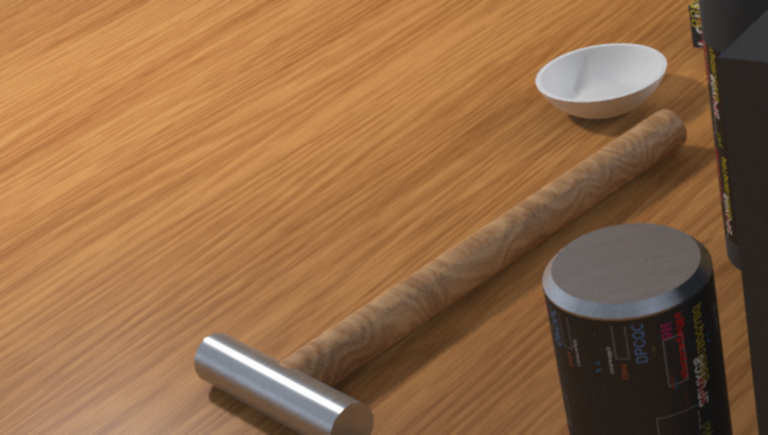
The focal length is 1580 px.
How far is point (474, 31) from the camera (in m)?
1.15
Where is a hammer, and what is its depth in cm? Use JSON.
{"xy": [423, 294], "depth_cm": 81.6}
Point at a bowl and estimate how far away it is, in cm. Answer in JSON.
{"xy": [602, 79], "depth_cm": 102.8}
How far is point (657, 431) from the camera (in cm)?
61.4
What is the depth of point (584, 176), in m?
0.88
